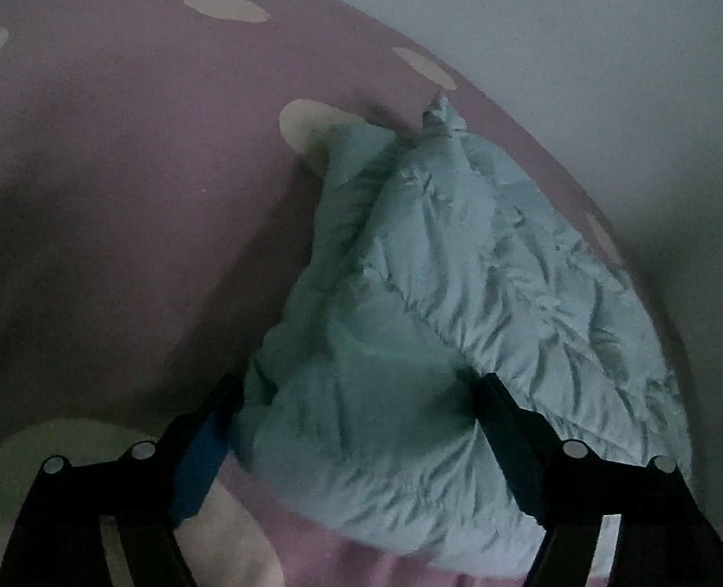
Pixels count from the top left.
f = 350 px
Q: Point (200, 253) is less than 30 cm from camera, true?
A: Yes.
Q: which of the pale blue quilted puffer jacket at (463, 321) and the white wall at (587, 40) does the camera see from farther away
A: The white wall is more distant.
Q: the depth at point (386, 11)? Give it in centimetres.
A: Point (386, 11) sits about 46 cm away.
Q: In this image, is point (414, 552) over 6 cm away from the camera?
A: Yes.
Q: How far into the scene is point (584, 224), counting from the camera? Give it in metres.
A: Close to 0.44 m.
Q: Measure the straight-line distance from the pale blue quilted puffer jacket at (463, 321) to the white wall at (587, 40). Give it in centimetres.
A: Around 62 cm, point to point.
